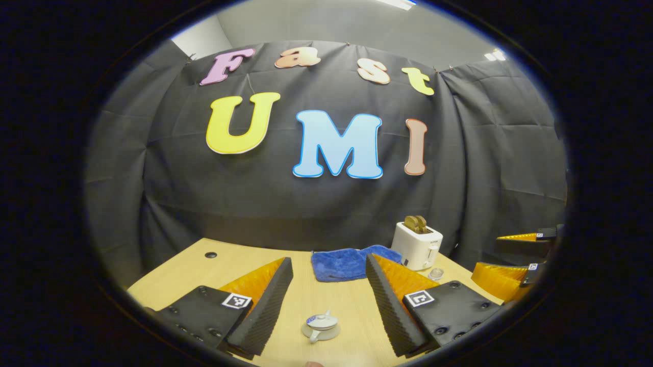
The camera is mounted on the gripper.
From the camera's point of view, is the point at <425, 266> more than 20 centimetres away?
yep
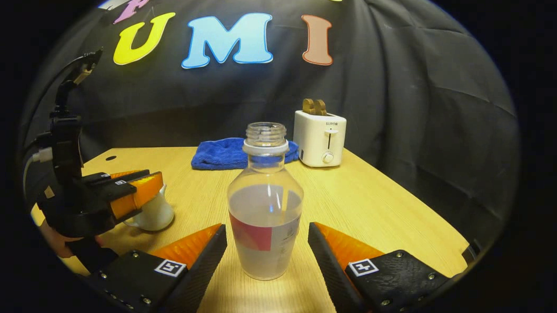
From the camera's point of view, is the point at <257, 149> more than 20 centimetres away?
nope
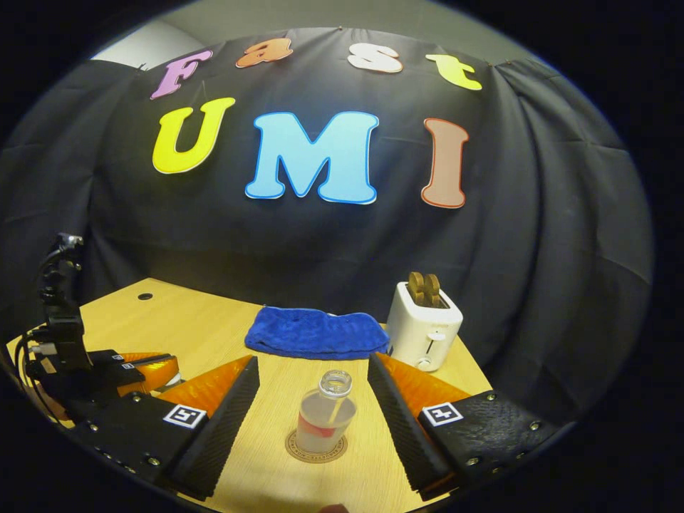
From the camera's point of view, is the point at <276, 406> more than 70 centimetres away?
nope
